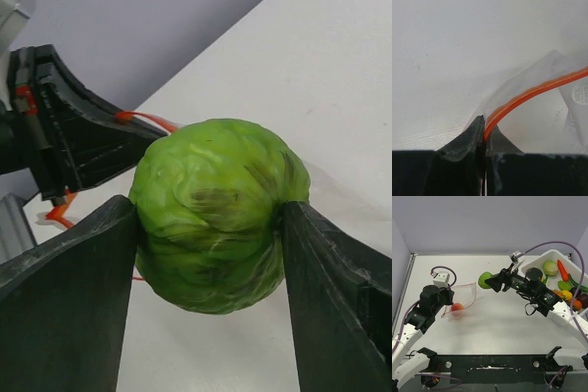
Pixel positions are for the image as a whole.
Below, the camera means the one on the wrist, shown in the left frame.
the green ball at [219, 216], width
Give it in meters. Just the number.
0.051
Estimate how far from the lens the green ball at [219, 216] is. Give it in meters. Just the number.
0.128
